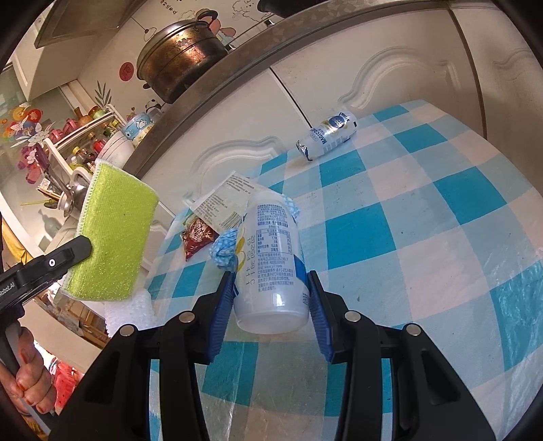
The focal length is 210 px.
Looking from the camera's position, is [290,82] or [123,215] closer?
[123,215]

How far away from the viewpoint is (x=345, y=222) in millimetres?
183

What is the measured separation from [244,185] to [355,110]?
0.24 m

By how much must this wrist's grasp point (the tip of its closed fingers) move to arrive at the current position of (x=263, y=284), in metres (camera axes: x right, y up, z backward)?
(-0.006, 0.008, 0.033)

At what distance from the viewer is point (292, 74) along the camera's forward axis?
0.28 meters

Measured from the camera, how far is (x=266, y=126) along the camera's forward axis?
1.159 ft

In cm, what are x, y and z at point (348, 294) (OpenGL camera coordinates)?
(5.3, -5.0, -13.6)

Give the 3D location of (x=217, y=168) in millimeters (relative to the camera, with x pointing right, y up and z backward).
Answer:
(-120, 119, -422)

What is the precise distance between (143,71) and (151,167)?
0.31 meters

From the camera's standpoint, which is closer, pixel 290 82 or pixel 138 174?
pixel 290 82

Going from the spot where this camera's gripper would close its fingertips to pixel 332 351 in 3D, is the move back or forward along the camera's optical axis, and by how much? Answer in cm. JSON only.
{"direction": "back", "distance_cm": 6.7}

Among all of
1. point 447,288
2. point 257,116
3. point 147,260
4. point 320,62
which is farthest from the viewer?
point 147,260

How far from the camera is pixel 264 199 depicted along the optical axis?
0.14 m

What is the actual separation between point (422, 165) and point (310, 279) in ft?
0.55

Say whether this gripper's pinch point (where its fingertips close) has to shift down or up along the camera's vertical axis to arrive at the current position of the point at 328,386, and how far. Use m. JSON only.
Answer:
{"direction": "down", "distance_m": 0.064}

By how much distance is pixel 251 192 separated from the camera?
278mm

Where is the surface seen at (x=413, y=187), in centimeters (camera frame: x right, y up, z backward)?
(12.8, 3.4, -15.9)

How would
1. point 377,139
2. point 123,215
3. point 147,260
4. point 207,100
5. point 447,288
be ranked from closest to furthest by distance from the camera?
point 447,288, point 123,215, point 377,139, point 207,100, point 147,260

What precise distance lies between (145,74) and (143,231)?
54.7 centimetres

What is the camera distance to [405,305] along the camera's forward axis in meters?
0.10

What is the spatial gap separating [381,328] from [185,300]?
0.788 ft

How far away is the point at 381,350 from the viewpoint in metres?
0.06

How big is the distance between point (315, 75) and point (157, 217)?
53.1cm

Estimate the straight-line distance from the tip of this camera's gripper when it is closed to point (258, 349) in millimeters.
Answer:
65

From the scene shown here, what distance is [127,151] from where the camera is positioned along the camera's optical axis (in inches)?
18.24

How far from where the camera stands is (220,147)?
0.39 metres

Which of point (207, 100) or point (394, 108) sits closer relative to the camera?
point (394, 108)
